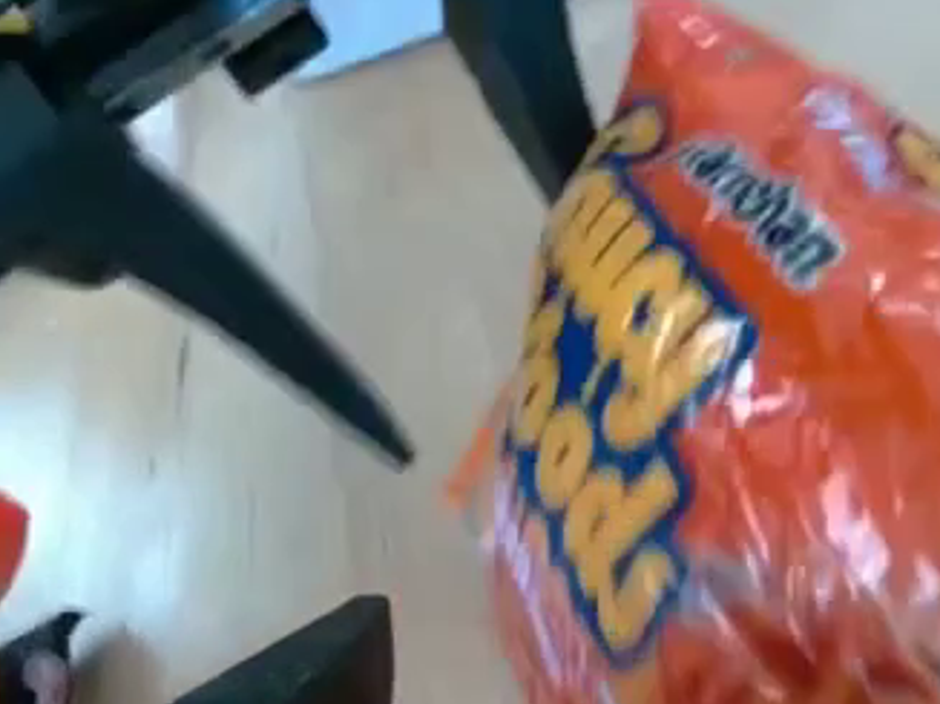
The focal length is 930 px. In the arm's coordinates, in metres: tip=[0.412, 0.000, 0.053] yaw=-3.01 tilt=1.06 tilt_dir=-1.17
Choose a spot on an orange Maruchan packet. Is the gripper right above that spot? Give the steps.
Orange Maruchan packet: pixel (806, 374)
Spot straight below the gripper: (674, 639)
Offset right in the image ≈ 0.024 m
Offset up in the image ≈ 0.010 m
Image right, in the arm's axes = (cos(yaw), sin(yaw)) = (cos(-3.01), sin(-3.01)) = (-0.991, -0.131)
Image up, in the arm's axes = (-sin(yaw), cos(yaw)) = (0.131, -0.991)
Move = offset right · image right + offset up · image up = 0.024 · (-0.991, -0.131) + 0.010 · (0.131, -0.991) = (-0.022, -0.013) m
Target = tip + move = (0.412, 0.000) + (-0.022, -0.013) = (0.390, -0.013) m
Length of the move = √((-0.022)² + (-0.013)²) = 0.026 m
Lined up (within 0.02 m)? 0.026 ≥ 0.02, so no
